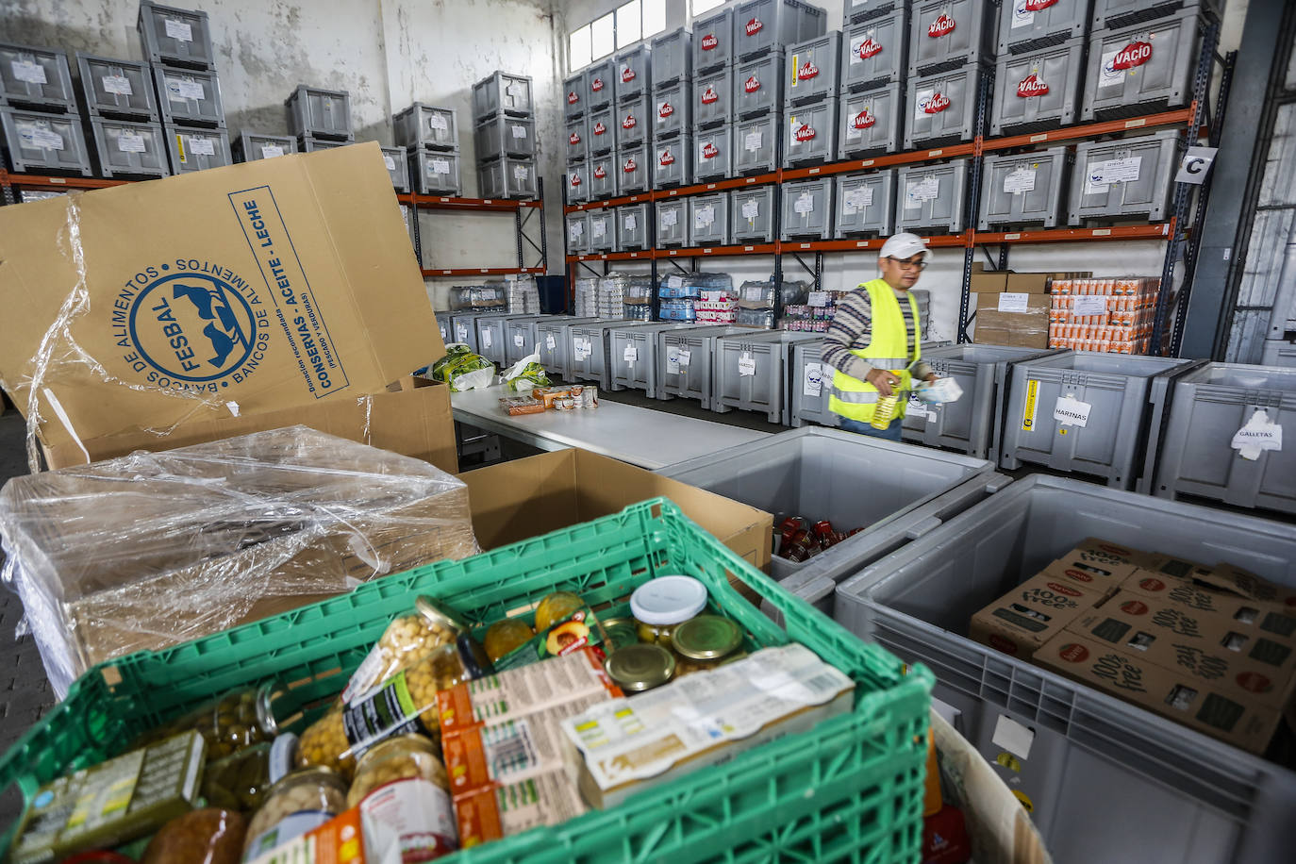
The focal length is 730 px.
Input: Give me the direct distance from the large cardboard box at (599, 496) to the white countertop at (603, 430).
(a) 0.60 meters
(b) 1.23 meters
(c) 0.86 meters
(d) 1.76 meters
Output: (c) 0.86 meters
Input: is the gray plastic storage crate at (840, 488) nearer to camera compared to the point at (1149, 423)
(a) Yes
(b) No
Output: (a) Yes
Input: Work out how far the worker in yellow vest is from the camera's viewpoint.
(a) 1.50 meters
(b) 3.06 meters
Output: (b) 3.06 meters
Input: I'm wondering how far the gray plastic storage crate at (840, 488) is from the worker in yellow vest at (877, 340).
(a) 1.31 meters
(b) 2.10 meters
(c) 0.81 meters
Output: (c) 0.81 meters
Input: Can you tell how far the large cardboard box at (599, 496) is from the camera?
(a) 3.31 meters
(b) 2.08 meters
Output: (b) 2.08 meters
Input: From the point at (91, 561), how far is the point at (605, 594)?
(a) 0.48 meters
(b) 0.91 meters
(c) 3.27 meters
(d) 1.73 meters
Output: (b) 0.91 meters
Input: distance camera the white countertop
(a) 1.95 meters
(b) 1.30 meters
(c) 2.92 meters
(d) 0.87 meters
Output: (c) 2.92 meters
Input: Which is nearer in depth, the point at (605, 594) or the point at (114, 207)?
(a) the point at (605, 594)
(b) the point at (114, 207)
Output: (a) the point at (605, 594)
